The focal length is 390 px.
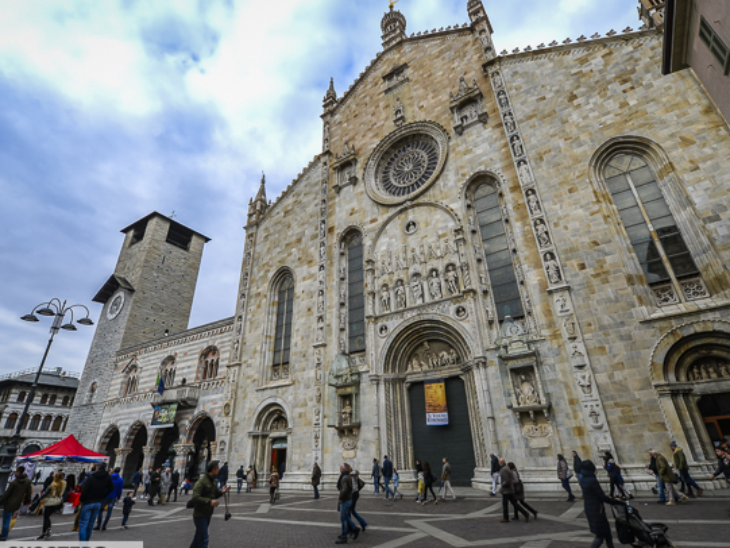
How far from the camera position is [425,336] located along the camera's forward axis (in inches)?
706

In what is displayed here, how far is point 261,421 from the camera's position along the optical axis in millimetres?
21567

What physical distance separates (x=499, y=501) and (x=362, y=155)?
61.9 feet

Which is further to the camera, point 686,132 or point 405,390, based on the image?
point 405,390

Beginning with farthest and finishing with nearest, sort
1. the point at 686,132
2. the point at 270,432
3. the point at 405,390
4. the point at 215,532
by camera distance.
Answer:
1. the point at 270,432
2. the point at 405,390
3. the point at 686,132
4. the point at 215,532

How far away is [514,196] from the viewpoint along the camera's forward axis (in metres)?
16.7

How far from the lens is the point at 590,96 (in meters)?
16.1

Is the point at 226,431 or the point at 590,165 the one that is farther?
the point at 226,431

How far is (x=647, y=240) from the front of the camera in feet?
44.8

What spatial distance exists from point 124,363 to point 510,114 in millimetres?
33206

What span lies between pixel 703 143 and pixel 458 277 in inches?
391

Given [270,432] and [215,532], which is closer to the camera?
[215,532]

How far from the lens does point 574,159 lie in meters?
15.6

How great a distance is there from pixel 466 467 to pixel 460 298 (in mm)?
6755

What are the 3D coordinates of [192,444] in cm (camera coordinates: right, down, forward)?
(-1059, 1047, 2476)

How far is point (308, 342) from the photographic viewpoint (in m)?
21.3

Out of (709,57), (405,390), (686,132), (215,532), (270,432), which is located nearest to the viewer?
(215,532)

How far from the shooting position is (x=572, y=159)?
15642 millimetres

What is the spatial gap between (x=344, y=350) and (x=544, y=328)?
9.54 m

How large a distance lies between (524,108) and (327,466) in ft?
61.8

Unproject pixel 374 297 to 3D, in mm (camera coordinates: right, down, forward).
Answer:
(503, 1162, 19664)

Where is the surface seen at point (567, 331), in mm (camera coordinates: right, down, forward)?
(7136, 2003, 13566)

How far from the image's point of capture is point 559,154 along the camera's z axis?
16004 millimetres
